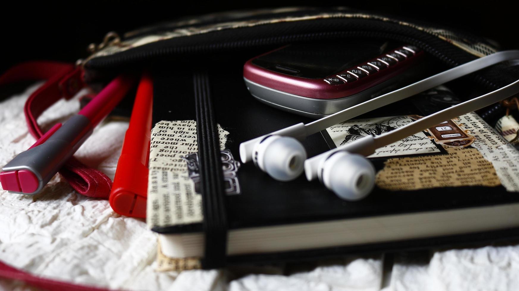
<question>how wide would u say the pen at pixel (134, 156) is
Report lengths in cm. Roughly is fine.</question>
<answer>1 centimetre</answer>
<question>What is the true length of the vintage newspaper scrap at pixel (438, 171), not its size in pixels, in cm? Roughly is fine.</question>
<answer>4 centimetres</answer>
<question>which one is more distant the pen at pixel (134, 156) or the white earbud at pixel (348, 175)
A) the pen
B) the white earbud</question>
<answer>A</answer>
<question>How far off is the pink flip phone from whoever took this picture?
A) 25 centimetres
B) 14 centimetres
C) 8 centimetres</question>
<answer>A</answer>
